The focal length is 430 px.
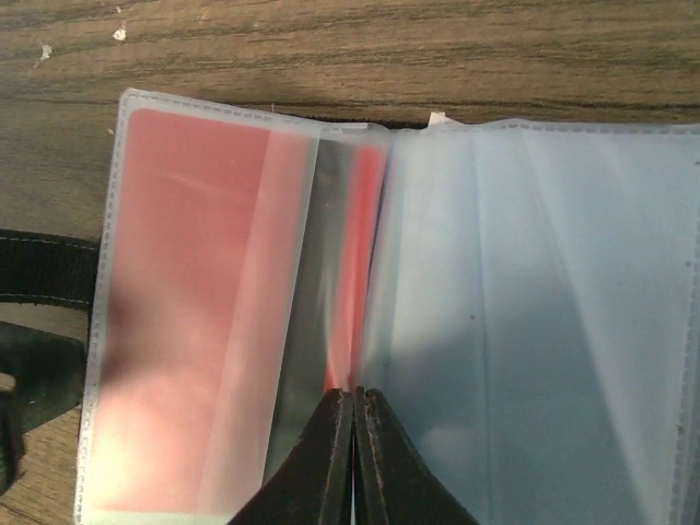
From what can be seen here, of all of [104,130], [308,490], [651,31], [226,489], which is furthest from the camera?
[104,130]

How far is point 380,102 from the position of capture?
102 mm

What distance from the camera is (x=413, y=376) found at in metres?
0.097

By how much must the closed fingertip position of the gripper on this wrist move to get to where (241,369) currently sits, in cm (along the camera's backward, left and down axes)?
(-1.1, 2.8, -0.8)

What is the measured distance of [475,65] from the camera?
94 millimetres

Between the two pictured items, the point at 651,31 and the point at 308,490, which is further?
the point at 651,31

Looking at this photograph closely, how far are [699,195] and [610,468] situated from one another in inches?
2.23

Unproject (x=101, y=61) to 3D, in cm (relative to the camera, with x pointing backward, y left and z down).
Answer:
(-13.4, 7.8, -6.4)

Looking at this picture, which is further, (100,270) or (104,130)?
(104,130)

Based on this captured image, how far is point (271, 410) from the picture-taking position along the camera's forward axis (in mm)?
105

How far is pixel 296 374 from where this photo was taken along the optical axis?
0.104 metres

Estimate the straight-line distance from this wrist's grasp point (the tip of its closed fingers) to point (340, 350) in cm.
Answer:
1.5

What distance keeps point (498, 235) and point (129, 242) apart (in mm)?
88

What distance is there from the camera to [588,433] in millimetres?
87

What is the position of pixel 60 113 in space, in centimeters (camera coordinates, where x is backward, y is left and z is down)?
(-13.9, 9.5, -4.9)

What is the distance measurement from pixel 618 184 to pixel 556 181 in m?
0.012

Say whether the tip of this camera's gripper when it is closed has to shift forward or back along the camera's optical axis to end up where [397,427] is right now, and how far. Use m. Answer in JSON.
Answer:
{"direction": "back", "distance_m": 0.022}

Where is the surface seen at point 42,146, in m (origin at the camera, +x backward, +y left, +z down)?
(-0.142, 0.103, -0.039)

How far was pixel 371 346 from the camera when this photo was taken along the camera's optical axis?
100mm

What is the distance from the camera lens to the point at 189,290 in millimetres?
106

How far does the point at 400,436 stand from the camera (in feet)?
0.230

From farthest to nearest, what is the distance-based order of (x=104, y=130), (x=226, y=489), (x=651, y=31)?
(x=104, y=130)
(x=226, y=489)
(x=651, y=31)

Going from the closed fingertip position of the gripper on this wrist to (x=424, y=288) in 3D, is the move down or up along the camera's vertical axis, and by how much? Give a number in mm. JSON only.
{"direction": "up", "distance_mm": 29}

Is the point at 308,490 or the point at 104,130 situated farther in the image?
the point at 104,130

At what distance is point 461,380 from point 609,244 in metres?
0.042

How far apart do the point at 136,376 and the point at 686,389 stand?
0.121 meters

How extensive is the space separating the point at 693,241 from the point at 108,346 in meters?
0.132
